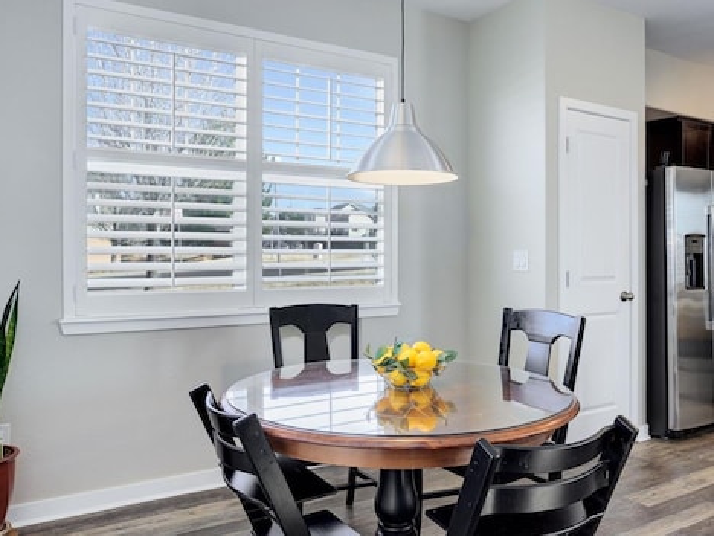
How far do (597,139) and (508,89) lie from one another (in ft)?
2.11

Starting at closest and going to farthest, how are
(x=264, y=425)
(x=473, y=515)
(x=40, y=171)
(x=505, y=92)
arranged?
1. (x=473, y=515)
2. (x=264, y=425)
3. (x=40, y=171)
4. (x=505, y=92)

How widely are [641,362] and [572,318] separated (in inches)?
69.9

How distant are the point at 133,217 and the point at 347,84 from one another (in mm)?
1475

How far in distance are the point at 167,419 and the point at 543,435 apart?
208cm

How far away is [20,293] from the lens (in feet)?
9.00

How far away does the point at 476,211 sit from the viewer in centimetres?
398

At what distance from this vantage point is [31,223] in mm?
2771

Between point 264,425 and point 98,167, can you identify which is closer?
point 264,425

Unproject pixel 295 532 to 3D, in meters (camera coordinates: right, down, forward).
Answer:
(-0.14, 0.62, 1.40)

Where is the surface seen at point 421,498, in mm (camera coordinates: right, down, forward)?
(269, 953, 2463)

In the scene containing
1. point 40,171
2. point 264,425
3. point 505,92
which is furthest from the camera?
point 505,92

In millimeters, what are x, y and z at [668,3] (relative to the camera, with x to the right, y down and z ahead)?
(1968, -1663, 3755)

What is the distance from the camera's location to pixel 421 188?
12.6 ft

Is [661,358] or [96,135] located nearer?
[96,135]

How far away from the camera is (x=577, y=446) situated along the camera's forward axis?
1209 millimetres

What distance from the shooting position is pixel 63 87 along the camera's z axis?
2830 millimetres

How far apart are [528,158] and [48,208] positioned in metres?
2.61

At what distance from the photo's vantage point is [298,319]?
9.60 feet

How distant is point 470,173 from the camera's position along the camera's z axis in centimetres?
404

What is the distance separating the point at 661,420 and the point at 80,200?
3748 mm

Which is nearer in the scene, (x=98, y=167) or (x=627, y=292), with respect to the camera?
(x=98, y=167)

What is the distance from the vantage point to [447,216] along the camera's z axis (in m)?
3.96
